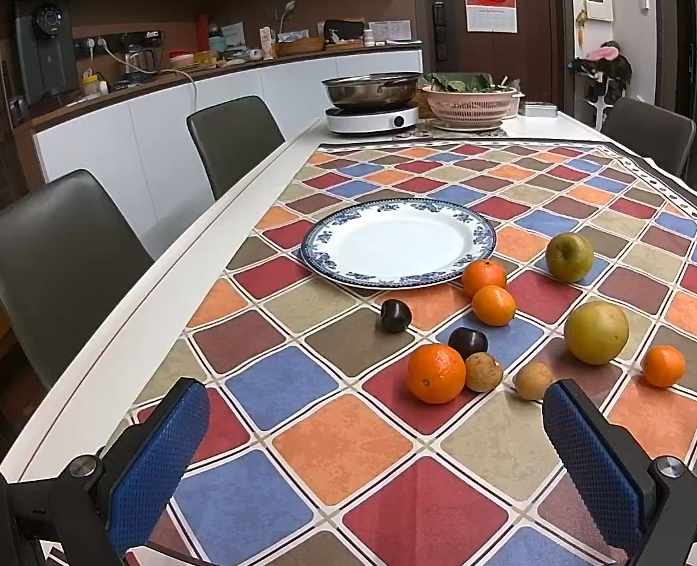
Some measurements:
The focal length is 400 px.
### Please determine whether the steel pan near (371,101) is closer to the camera than the spot at pixel (73,339). Write 1 for yes and 0 for no.
0

### In terms of distance to the camera, which is greater: the spot at pixel (552,375) or the spot at pixel (458,83)?
The spot at pixel (458,83) lies farther out.

### Which has the lower depth value, the spot at pixel (145,94) or the spot at pixel (633,236)?
The spot at pixel (633,236) sits closer.

### Depth to the spot at pixel (169,221), please.
Depth: 126.4 centimeters.

### how far away is the steel pan near (371,101) from the spot at pixel (169,221)
It's about 78.3 centimeters.

### What's the distance to the spot at pixel (382,269) from the camera position?
The depth is 40.8 centimeters.

